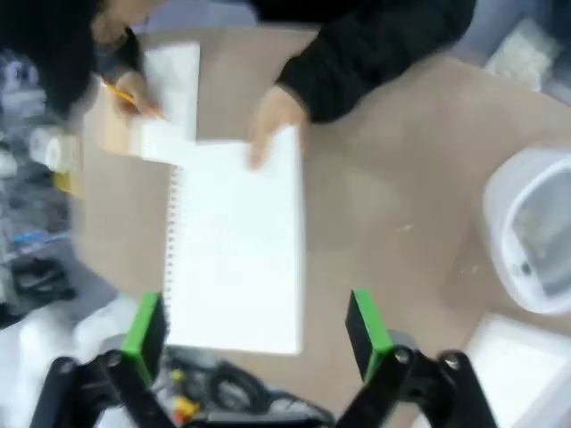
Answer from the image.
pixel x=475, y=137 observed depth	33.5 cm
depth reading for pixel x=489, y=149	33.1 cm
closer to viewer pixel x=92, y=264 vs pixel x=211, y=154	pixel x=211, y=154
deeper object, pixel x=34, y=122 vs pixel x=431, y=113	pixel x=34, y=122
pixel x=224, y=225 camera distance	30.6 cm
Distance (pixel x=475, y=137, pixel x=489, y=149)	2.2 cm
